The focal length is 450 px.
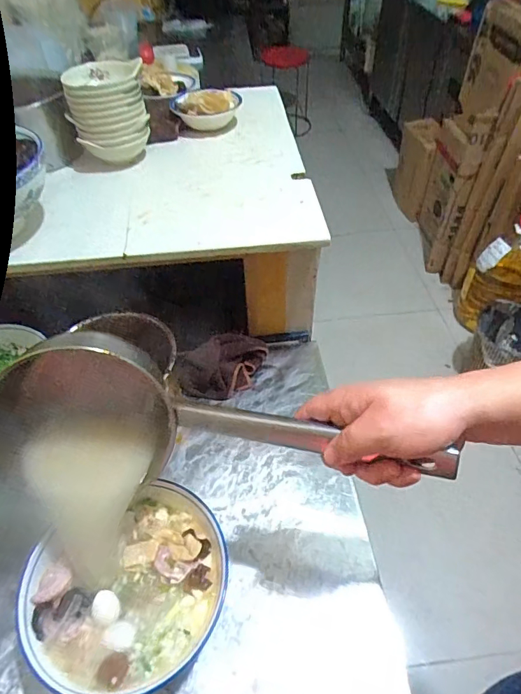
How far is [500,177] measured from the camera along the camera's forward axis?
170.7cm

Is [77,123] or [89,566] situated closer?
[89,566]

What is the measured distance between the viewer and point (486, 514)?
1.30 metres

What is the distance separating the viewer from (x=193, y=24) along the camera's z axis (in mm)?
2009

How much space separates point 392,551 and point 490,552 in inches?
10.64

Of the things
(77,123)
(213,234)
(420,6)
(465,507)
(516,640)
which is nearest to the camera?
(213,234)

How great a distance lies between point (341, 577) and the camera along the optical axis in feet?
1.75

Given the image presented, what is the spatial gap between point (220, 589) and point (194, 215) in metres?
0.46

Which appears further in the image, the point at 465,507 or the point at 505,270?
the point at 505,270

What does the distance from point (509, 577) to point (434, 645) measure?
0.29 m

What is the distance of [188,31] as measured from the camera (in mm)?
2039

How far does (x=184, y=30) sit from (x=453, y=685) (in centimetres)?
256.6

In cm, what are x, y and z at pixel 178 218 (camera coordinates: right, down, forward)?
(-11.3, -17.7, 62.2)

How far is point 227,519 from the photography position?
0.57 m

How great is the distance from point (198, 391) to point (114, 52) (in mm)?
1571

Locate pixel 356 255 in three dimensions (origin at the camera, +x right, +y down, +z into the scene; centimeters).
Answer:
(44.4, -42.1, 208.2)

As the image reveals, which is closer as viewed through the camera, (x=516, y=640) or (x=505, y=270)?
(x=516, y=640)

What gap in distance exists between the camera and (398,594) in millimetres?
1188

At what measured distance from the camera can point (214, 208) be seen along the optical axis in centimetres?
63.3

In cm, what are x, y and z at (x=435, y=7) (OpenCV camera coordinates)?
(87.3, -169.6, 225.7)

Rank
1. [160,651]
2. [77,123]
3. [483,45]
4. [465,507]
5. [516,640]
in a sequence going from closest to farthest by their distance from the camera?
[160,651], [77,123], [516,640], [465,507], [483,45]

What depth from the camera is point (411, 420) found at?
0.33m

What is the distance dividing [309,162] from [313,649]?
254.4 centimetres
